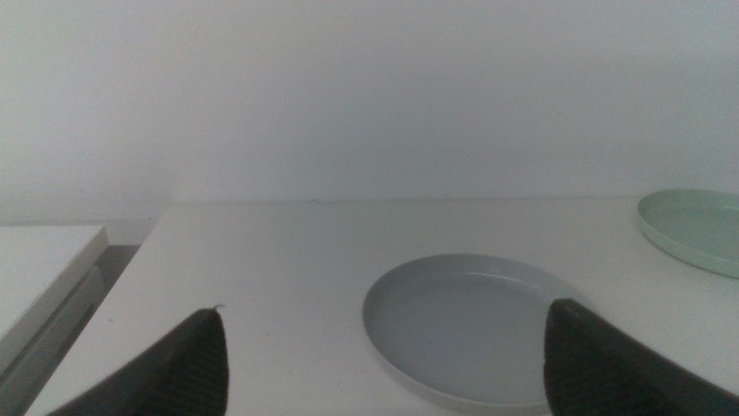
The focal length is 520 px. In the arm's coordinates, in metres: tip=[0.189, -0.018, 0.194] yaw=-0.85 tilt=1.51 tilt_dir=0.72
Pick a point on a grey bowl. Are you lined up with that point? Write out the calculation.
Grey bowl: pixel (473, 329)
Going straight down, the gripper lands: below the image
Gap right in the image ~ 0.081 m
Gap up in the image ~ 0.231 m
Image right, in the arm's axes = (cos(yaw), sin(yaw)) = (cos(-0.85), sin(-0.85)) = (0.660, -0.751)
Image up, in the arm's axes = (-sin(yaw), cos(yaw)) = (0.751, 0.660)
Move = gap right * image right + gap up * image up = 0.081 * (0.660, -0.751) + 0.231 * (0.751, 0.660) = (0.227, 0.092) m
New position = tip + move = (0.189, -0.018) + (0.227, 0.092) = (0.416, 0.074) m
Length of the move = sqrt(0.227**2 + 0.092**2) = 0.245 m
Lined up (within 0.02 m)? 0.245 >= 0.02, so no
